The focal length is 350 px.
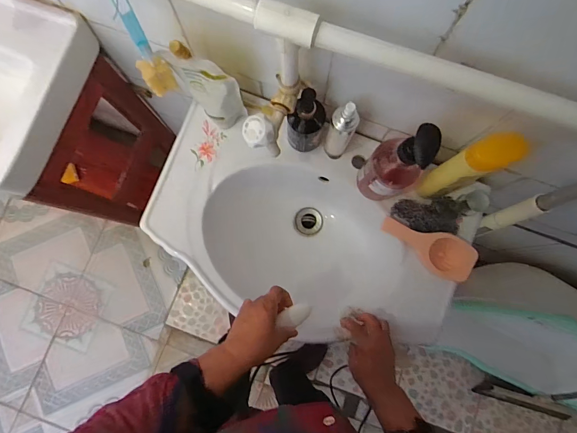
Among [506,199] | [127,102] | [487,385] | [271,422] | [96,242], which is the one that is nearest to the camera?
[271,422]

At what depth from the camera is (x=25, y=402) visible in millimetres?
1267

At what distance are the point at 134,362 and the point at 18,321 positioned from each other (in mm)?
448

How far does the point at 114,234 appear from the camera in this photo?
4.450 ft

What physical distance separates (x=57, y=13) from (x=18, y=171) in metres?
0.290

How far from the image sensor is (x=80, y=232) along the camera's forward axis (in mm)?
1343

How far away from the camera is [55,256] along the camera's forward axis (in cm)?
133.5

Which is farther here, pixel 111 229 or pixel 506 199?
pixel 111 229

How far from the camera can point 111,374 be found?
1.303 m

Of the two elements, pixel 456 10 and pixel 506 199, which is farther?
pixel 506 199

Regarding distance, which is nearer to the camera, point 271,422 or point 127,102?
point 271,422

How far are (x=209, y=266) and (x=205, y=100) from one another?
0.993 ft

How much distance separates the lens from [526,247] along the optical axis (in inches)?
37.65

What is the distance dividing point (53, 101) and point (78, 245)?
84.8 cm

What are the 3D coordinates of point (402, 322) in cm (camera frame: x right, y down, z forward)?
(21.4, 19.8, 65.3)

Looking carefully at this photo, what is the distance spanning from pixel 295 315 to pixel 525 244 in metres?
0.768

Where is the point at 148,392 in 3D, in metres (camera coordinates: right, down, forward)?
(-0.155, 0.195, 0.390)

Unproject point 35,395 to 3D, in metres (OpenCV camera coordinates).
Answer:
(-0.913, 0.648, 1.275)

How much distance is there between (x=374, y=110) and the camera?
569mm

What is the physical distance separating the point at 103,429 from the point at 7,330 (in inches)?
50.81

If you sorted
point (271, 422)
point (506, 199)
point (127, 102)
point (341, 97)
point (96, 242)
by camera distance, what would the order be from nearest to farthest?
1. point (271, 422)
2. point (341, 97)
3. point (506, 199)
4. point (127, 102)
5. point (96, 242)

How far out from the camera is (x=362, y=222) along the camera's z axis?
0.689 meters

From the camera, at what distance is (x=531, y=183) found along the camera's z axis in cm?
57.1
